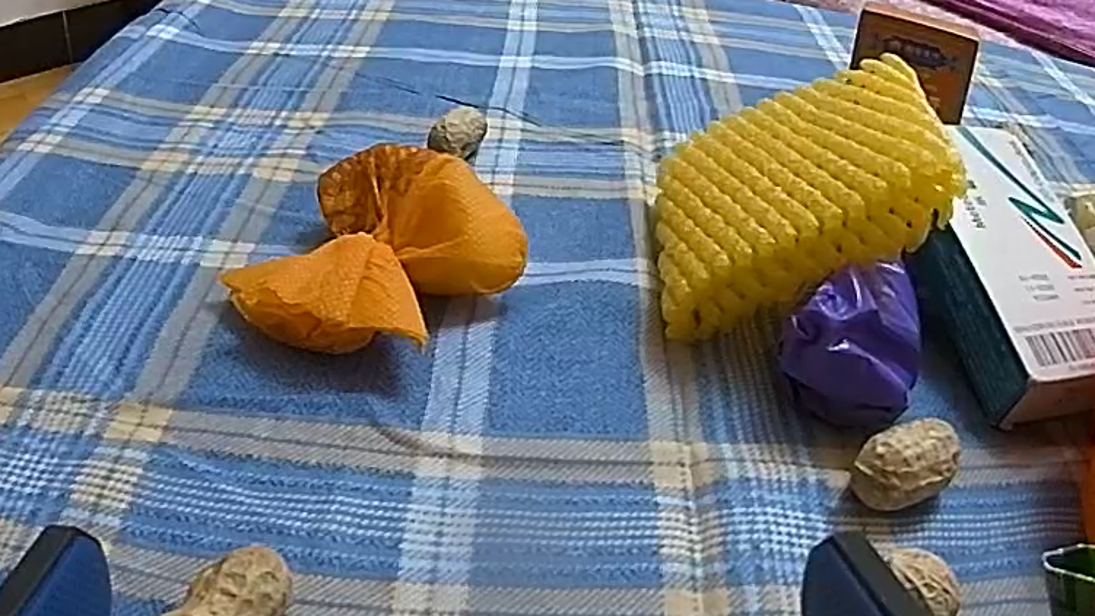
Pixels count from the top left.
* **deeper of the purple wrapper at column 853, row 345 and the orange wrapper at column 386, row 257:** The orange wrapper.
* **the orange wrapper at column 386, row 257 longest dimension:** 4 centimetres.
* **the white-green box at column 1013, row 316 distance to camera:** 19 centimetres.
